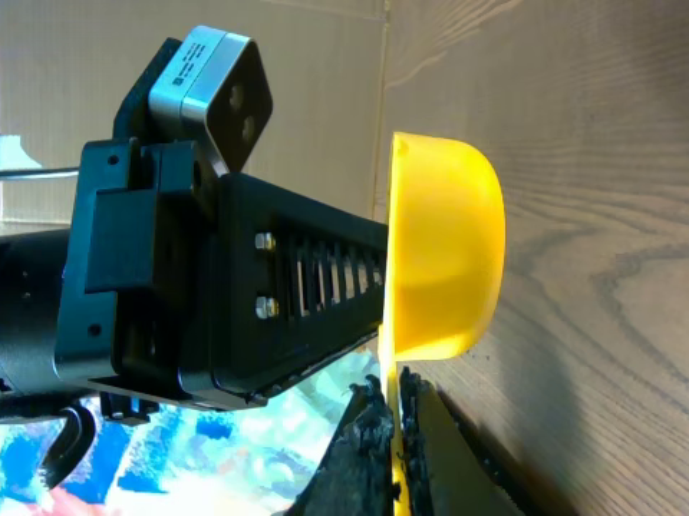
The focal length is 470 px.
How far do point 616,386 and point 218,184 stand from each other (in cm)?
24.6

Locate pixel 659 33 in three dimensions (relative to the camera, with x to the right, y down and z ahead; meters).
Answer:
(0.170, -0.122, 0.236)

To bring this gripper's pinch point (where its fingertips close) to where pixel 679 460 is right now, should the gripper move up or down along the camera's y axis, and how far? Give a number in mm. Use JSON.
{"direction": "down", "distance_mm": 66}

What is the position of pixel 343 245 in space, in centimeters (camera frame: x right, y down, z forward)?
(0.0, -0.4, 15.0)

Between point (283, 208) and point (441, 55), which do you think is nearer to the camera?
point (283, 208)

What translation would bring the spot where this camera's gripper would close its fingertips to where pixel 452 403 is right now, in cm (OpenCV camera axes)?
(10.7, 11.8, 38.7)

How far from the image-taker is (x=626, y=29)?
0.851 ft

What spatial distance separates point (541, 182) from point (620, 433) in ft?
0.59

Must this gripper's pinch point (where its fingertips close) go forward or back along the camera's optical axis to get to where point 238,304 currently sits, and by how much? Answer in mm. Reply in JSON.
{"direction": "forward", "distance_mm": 37}

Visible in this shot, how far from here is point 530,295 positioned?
34.7cm

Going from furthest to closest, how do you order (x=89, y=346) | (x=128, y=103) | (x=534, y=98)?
(x=534, y=98) > (x=128, y=103) > (x=89, y=346)

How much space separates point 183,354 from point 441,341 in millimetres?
71

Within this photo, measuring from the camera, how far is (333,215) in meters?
0.15

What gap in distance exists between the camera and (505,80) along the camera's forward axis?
15.63 inches

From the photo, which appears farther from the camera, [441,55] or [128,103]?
[441,55]

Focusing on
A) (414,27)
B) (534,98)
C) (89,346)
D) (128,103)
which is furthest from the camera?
(414,27)

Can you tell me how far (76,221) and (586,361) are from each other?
0.932 ft

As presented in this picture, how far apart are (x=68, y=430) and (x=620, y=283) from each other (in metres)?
0.27

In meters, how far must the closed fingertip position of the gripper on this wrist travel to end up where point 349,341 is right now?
0.05

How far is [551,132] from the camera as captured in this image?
32.8 cm

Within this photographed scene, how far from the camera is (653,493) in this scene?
23.0 centimetres

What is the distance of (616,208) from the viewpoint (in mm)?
263

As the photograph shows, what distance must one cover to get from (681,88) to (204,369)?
0.26m

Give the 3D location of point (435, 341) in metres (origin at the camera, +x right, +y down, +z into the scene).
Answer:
(0.020, 0.018, 0.100)

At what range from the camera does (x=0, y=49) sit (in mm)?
715

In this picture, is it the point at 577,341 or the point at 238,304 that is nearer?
the point at 238,304

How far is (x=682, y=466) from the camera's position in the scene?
0.21m
